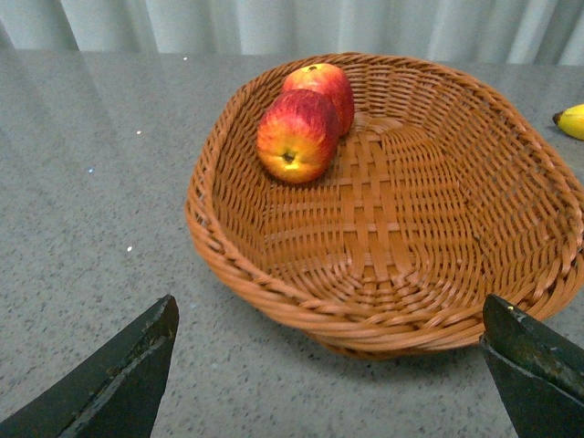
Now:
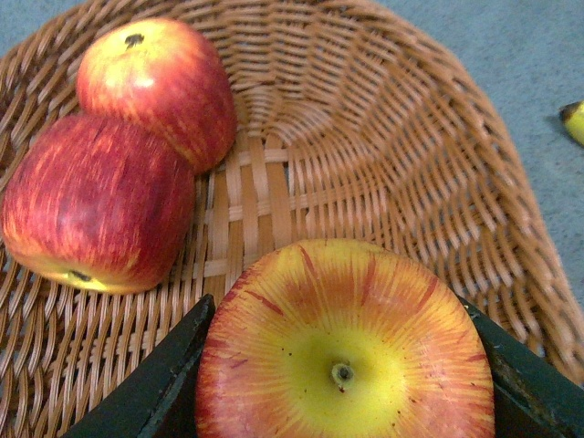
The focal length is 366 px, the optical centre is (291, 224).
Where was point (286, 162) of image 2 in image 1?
[380, 141]
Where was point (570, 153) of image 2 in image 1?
[567, 144]
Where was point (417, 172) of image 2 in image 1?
[460, 133]
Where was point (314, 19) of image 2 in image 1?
[392, 71]
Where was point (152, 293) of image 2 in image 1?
[313, 188]
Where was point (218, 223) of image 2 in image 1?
[345, 164]
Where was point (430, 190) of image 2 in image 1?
[468, 137]
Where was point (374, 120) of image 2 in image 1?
[431, 117]
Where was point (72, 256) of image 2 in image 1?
[299, 130]
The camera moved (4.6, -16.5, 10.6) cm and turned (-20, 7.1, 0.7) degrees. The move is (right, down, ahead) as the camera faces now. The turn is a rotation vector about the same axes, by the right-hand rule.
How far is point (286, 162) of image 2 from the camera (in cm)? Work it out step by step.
Match in image 1: (380, 141)
Lens distortion: small
With the camera's turn undone = (380, 141) rotated by (20, -7.1, -0.7) degrees = (341, -9)
Shift in y = -9 − 162 = -171 px
Pixels from centre = -9 − 224 = -233 px
Depth = (focal length × move down − pixels from centre × move ahead) / shift = (366 × (-16.5) − (-233) × 10.6) / (-171) = (-6039 − (-2469.8)) / (-171) = -3569.2 / (-171) = 20.9 cm
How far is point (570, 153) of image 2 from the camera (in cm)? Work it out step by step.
Match in image 1: (567, 144)
Lens distortion: small
With the camera's turn undone = (567, 144) rotated by (20, -7.1, -0.7) degrees = (533, 3)
Shift in y = 3 − 153 = -150 px
Pixels from centre = 3 − 224 = -221 px
Depth = (focal length × move down − pixels from centre × move ahead) / shift = (366 × (-16.5) − (-221) × 10.6) / (-150) = (-6039 − (-2342.6)) / (-150) = -3696.4 / (-150) = 24.6 cm
